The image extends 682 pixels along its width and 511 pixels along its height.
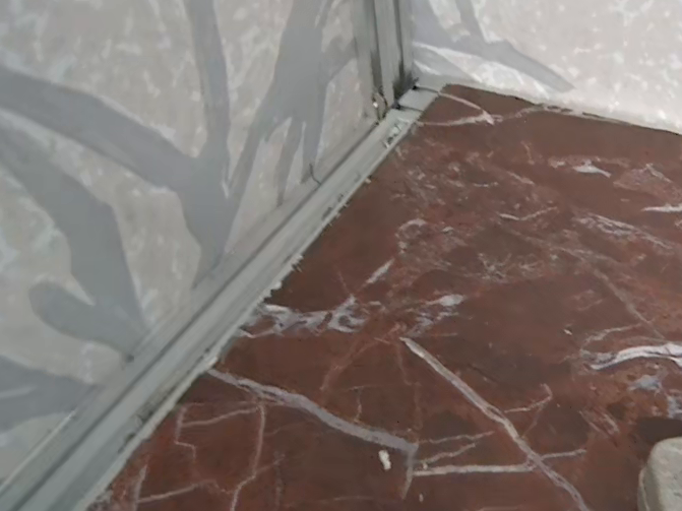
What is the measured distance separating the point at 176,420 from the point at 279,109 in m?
0.228

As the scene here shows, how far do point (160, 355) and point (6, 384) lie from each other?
7.1 centimetres

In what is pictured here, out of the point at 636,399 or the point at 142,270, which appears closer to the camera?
the point at 636,399

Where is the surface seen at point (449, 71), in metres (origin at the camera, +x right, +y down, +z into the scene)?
(0.090, -0.139, 0.553)

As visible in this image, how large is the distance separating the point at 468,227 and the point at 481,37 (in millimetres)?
193

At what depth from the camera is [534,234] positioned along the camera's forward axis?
383 millimetres

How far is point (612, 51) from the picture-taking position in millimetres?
467

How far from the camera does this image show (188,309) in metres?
0.445

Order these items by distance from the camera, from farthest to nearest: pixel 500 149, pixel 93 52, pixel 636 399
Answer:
pixel 500 149 > pixel 93 52 > pixel 636 399

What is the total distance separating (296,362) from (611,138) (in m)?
0.255

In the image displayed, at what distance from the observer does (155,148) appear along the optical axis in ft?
1.361

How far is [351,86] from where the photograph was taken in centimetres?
55.8

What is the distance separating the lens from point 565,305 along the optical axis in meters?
0.339

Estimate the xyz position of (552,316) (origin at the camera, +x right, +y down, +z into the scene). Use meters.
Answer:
(0.108, 0.029, 0.336)

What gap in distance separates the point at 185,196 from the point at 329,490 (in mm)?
209

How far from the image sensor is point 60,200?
0.375 m

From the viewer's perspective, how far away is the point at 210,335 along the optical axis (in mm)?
366

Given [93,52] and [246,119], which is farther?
[246,119]

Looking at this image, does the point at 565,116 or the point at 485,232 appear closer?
the point at 485,232

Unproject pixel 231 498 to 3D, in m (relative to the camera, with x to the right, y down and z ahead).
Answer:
(-0.039, 0.090, 0.298)

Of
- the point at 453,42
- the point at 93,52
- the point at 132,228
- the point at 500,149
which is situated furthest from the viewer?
the point at 453,42

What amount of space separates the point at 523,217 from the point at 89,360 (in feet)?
0.789

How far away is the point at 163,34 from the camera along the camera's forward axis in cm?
39.9
